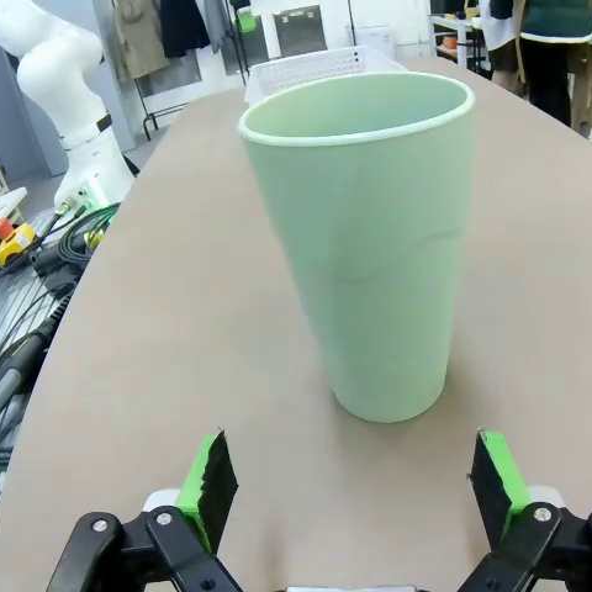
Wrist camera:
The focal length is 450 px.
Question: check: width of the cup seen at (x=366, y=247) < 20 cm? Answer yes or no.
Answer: Yes.

